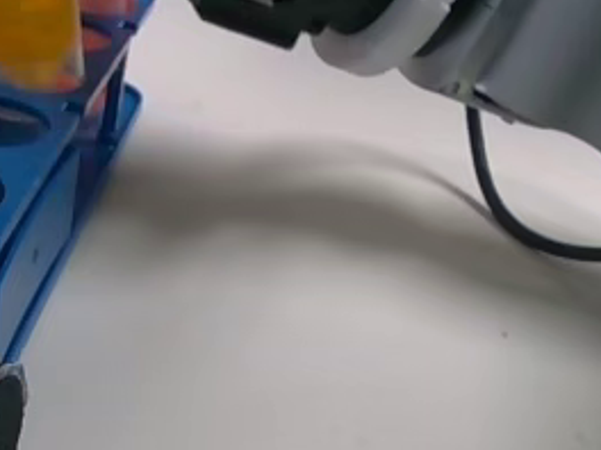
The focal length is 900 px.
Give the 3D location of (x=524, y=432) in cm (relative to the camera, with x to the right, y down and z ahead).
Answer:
(5.8, 5.4, 23.3)

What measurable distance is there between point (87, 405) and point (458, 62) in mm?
141

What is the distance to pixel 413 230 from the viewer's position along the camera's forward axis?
318 mm

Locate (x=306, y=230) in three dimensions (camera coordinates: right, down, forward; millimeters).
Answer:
(2, 2, 299)

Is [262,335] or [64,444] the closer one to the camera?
[64,444]

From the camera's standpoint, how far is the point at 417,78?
0.270 meters

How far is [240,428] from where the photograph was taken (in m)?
0.207

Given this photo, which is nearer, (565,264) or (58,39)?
(58,39)

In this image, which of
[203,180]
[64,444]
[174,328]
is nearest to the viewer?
[64,444]

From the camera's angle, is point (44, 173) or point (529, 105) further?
point (529, 105)

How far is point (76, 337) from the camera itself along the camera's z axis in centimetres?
22.1

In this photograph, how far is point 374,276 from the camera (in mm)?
283

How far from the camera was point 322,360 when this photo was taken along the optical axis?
0.783ft

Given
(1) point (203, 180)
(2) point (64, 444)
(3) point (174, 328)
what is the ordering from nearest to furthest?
(2) point (64, 444) < (3) point (174, 328) < (1) point (203, 180)

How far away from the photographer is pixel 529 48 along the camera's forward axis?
10.32 inches

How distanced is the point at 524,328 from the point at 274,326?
0.082 meters

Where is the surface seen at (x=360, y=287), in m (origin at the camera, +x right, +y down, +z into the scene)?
(0.018, 0.019, 0.276)

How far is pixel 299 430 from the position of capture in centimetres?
21.2

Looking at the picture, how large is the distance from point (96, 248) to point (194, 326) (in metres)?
0.042

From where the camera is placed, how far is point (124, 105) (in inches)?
13.36

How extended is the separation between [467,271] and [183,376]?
120 mm

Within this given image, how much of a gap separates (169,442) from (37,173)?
66mm

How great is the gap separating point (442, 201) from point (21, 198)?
0.197m
